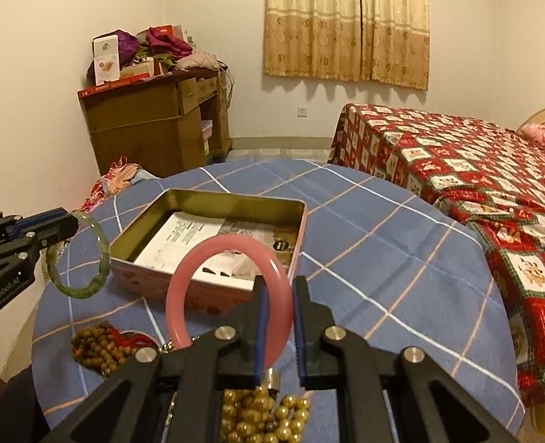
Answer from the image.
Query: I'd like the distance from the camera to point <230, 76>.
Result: ~1.99 m
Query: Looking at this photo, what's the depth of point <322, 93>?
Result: ~2.07 m
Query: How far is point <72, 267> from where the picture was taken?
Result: ~0.26 m
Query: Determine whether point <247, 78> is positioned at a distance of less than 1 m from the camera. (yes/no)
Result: No
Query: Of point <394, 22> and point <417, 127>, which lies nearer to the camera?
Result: Point <417, 127>
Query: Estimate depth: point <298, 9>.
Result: ~1.58 m
